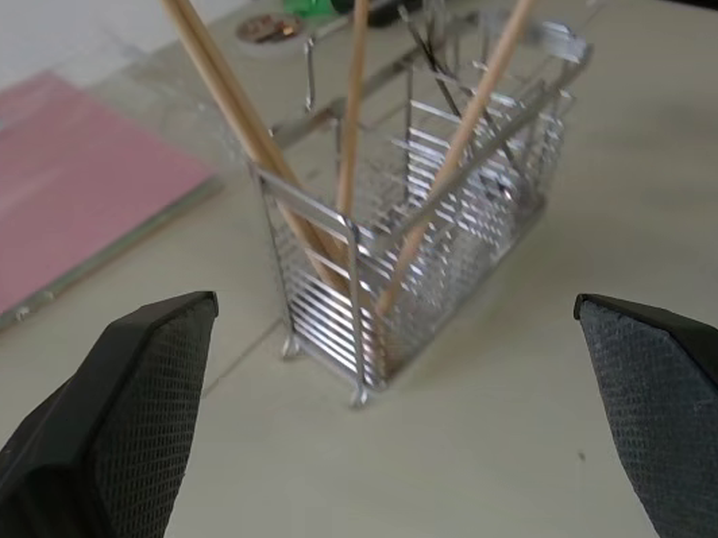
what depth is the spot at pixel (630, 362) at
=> 85 mm.
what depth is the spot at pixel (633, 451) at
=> 84 mm.
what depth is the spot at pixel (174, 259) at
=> 395 mm.
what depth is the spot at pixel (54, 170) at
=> 460 mm.
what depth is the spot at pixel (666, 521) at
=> 75 mm.
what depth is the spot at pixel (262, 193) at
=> 237 mm.
